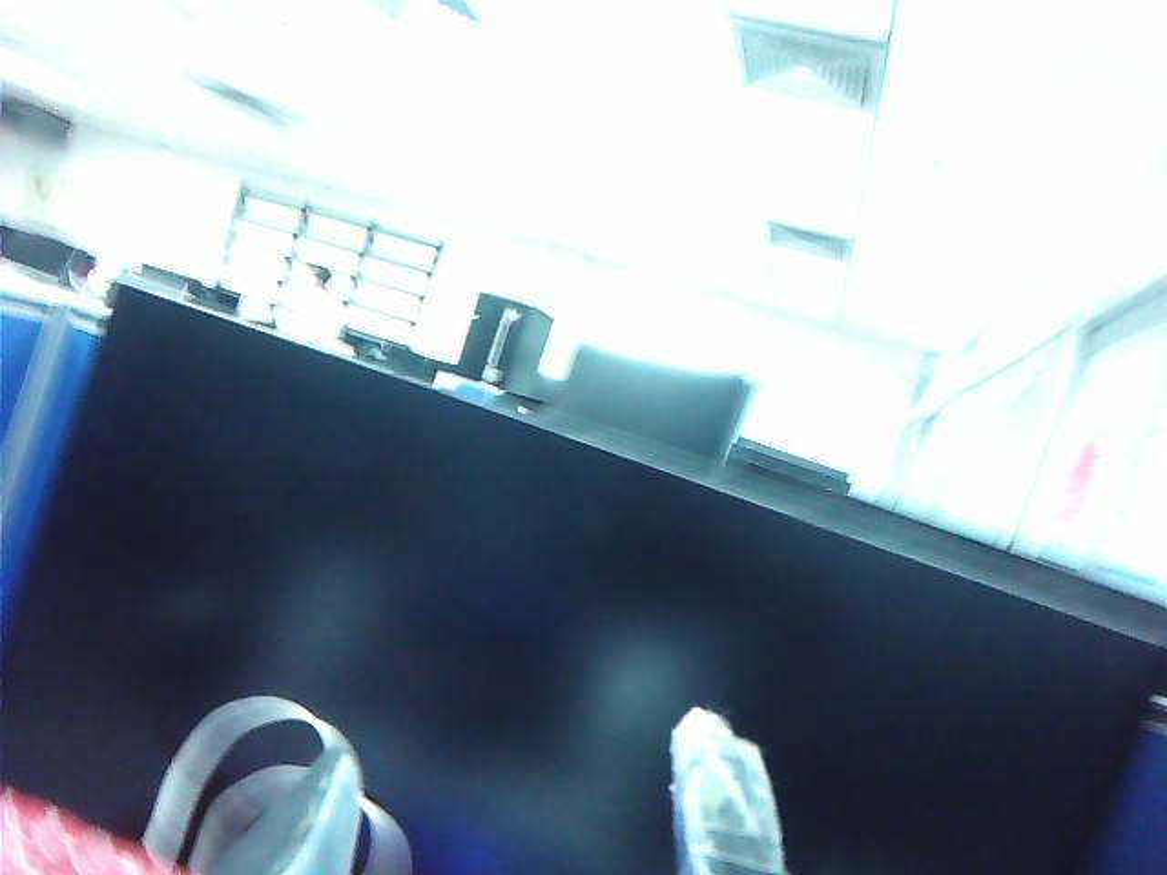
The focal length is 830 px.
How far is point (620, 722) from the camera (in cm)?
44.5
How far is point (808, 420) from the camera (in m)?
6.25
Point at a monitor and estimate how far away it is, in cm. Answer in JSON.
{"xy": [584, 618], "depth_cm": 44.7}
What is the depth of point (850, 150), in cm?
427.7
